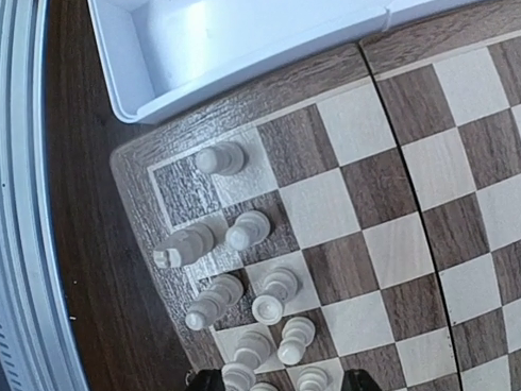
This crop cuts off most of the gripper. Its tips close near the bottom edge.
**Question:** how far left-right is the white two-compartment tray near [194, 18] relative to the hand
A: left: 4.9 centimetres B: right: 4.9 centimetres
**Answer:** A

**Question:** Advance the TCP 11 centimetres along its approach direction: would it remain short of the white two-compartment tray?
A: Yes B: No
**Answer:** A

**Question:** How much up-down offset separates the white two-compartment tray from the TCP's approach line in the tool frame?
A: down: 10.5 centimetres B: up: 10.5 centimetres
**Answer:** B

